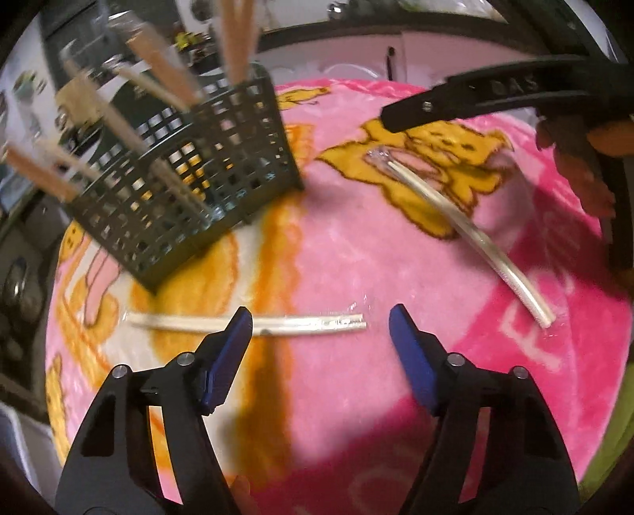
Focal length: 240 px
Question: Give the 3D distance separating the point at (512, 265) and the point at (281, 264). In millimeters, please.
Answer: The distance is about 158 mm.

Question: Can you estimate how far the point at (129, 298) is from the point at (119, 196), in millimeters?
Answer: Roughly 109 mm.

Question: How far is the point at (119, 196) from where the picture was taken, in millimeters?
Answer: 126 mm from the camera.

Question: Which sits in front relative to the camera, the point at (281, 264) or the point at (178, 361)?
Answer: I'd say the point at (178, 361).

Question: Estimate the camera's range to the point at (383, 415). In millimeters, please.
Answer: Somewhere near 97 mm.

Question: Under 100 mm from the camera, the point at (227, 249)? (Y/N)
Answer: N

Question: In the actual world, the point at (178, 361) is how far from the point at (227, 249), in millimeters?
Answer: Around 130 mm, point to point.

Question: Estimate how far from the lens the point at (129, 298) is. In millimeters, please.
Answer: I'd estimate 182 mm.

